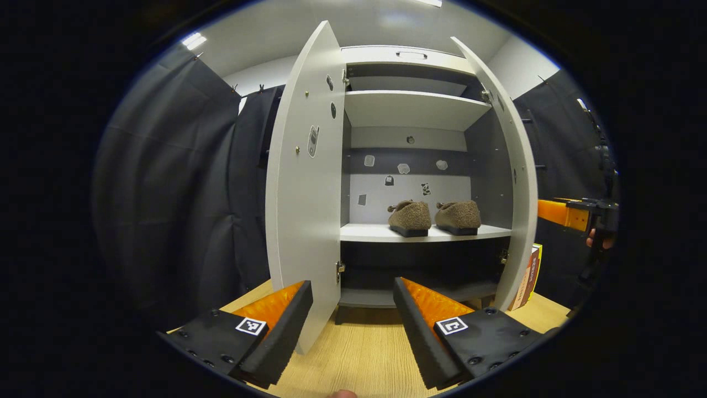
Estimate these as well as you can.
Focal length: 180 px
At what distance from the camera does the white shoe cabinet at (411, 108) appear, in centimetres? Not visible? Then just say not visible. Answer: 52.2
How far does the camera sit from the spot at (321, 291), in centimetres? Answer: 31.2
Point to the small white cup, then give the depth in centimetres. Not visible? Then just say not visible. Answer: not visible
